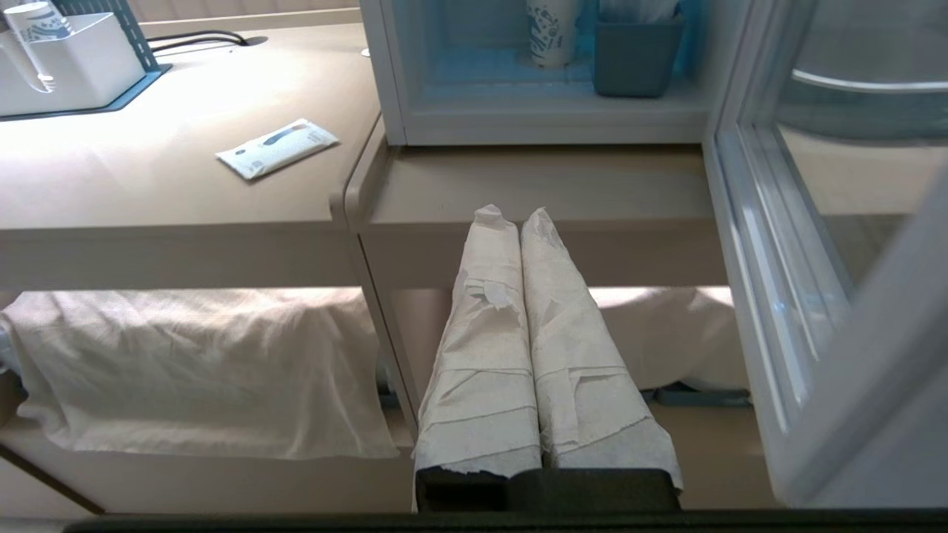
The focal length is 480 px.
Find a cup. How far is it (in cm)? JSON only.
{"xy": [558, 30], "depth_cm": 55.6}
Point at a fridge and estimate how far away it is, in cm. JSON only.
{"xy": [804, 95], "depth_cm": 36.4}
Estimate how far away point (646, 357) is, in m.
0.757
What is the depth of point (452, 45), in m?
0.654
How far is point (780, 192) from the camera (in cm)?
34.3
